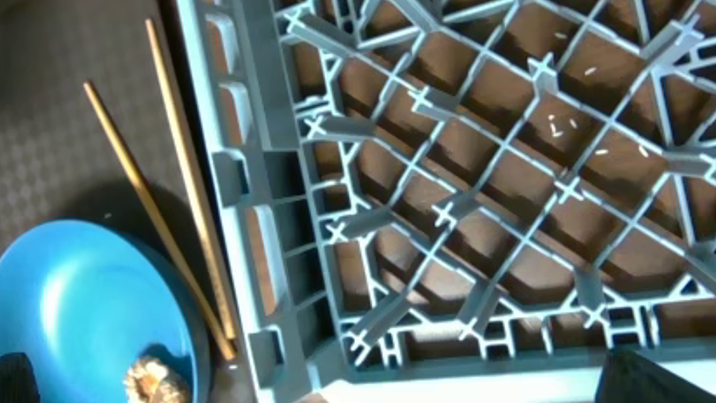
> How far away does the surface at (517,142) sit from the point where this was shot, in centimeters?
It's roughly 32.8 centimetres from the lens.
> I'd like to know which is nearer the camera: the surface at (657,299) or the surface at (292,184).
Going with the surface at (657,299).
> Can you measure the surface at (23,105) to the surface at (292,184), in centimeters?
26.6 centimetres or so.
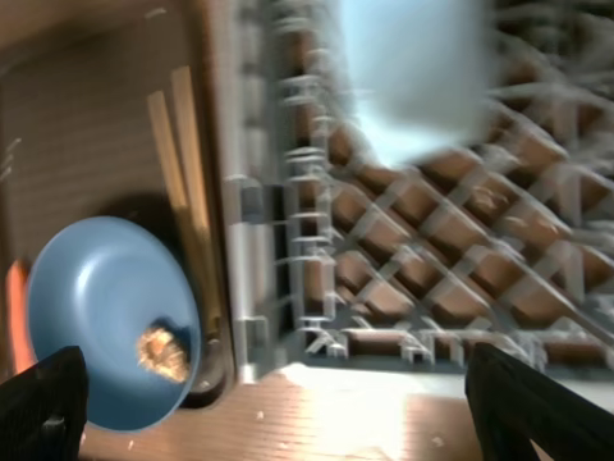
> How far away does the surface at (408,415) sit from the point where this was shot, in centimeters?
It's roughly 34.9 centimetres from the lens.
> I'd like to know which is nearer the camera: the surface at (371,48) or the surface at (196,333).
Going with the surface at (371,48).
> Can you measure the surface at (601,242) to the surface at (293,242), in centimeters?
21.9 centimetres or so.
